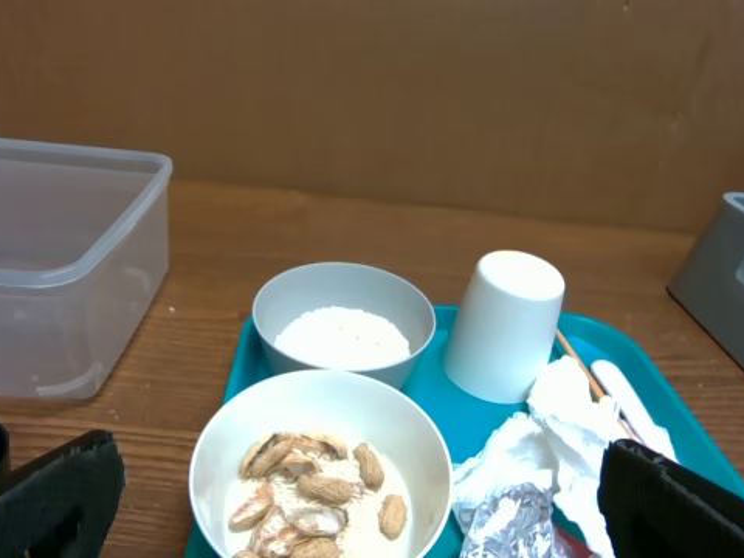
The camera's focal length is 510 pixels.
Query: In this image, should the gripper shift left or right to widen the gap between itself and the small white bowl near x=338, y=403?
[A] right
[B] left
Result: A
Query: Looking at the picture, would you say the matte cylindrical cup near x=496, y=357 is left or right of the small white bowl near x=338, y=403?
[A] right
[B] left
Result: A
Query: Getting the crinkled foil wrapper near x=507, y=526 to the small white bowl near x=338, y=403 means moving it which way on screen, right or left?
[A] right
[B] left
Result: B
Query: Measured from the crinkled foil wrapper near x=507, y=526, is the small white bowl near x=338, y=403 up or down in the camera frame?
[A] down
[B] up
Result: B
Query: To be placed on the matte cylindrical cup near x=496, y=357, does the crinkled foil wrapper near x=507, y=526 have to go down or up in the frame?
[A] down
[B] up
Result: B
